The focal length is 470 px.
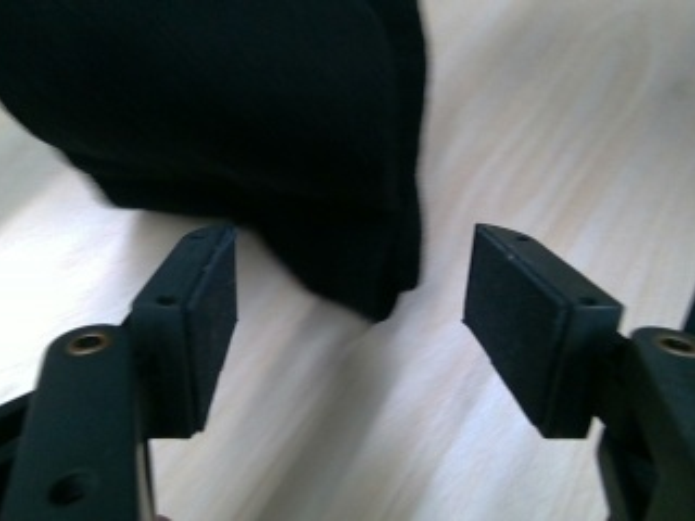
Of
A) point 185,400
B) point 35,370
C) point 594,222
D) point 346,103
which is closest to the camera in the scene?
point 185,400

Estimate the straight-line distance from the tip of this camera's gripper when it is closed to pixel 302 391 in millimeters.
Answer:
41

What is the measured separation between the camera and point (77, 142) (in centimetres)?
10.1

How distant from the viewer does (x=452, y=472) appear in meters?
0.126

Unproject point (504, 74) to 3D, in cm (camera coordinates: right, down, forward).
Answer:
(6.0, -7.1, 18.4)

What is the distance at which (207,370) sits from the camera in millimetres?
75

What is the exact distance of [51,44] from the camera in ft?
0.272

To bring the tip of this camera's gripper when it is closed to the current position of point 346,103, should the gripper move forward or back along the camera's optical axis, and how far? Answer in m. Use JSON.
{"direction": "back", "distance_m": 0.022}

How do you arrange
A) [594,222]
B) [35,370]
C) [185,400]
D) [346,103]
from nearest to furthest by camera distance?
[185,400], [346,103], [35,370], [594,222]

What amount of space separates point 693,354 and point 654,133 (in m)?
0.146

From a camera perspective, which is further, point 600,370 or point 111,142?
point 111,142

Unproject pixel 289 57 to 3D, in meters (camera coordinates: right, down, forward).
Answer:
(-0.011, -0.037, 0.085)

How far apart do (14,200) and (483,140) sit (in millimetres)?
155

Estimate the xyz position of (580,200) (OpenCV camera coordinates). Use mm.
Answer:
(80, -21, 167)

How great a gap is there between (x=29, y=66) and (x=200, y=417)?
0.073m

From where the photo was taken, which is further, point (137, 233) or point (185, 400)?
point (137, 233)

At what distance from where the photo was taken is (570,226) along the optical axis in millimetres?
162

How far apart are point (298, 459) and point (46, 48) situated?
107mm

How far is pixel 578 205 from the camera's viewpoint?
0.166 meters

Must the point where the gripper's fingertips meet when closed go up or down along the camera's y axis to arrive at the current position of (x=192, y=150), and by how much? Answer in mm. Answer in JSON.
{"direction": "up", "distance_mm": 26}

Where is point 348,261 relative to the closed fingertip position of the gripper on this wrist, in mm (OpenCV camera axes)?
(-3, -2, 23)

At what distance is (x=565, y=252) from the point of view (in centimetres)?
15.8

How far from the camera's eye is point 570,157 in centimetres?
17.3

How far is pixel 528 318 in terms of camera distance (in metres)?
0.084

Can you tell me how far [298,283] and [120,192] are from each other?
5.7cm

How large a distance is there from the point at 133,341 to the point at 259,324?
0.069 m

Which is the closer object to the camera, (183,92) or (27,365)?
(183,92)
